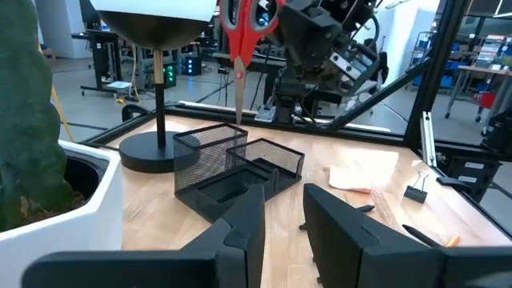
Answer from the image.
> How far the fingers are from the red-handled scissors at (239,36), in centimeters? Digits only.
20.3
